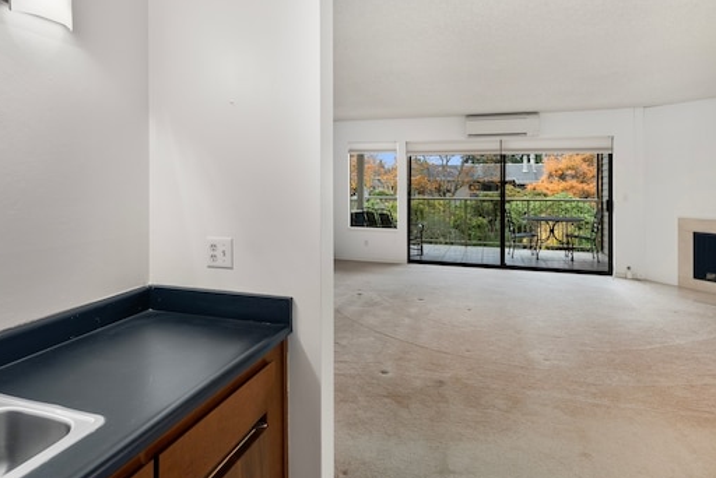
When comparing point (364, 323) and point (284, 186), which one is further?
point (364, 323)

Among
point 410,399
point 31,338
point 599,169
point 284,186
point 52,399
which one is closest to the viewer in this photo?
point 52,399

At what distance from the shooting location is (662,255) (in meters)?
6.98

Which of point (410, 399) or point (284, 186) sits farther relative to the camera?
point (410, 399)

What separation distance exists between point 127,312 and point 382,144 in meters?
7.31

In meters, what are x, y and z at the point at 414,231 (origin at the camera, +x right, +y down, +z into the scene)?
(1.04, -0.13, 8.89)

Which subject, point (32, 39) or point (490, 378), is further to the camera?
point (490, 378)

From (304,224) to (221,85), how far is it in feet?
1.87

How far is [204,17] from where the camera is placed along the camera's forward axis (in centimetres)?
167

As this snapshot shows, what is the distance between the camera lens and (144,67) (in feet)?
5.63

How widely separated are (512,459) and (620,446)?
24.3 inches

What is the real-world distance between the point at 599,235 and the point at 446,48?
5.15 metres

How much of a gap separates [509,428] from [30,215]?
2.55m

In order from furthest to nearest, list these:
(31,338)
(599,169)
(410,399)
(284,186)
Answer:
(599,169)
(410,399)
(284,186)
(31,338)

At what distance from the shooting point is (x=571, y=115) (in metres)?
7.53

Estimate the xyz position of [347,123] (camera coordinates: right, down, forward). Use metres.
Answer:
(-0.20, -2.08, 8.72)

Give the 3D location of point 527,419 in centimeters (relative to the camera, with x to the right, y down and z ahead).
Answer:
(100, 107, 281)

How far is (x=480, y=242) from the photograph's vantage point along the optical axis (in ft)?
28.8

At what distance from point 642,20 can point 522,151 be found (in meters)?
4.44

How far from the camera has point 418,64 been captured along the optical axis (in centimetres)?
485

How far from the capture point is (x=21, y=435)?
98 centimetres

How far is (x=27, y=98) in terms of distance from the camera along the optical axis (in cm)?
129

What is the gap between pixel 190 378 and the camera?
114 cm
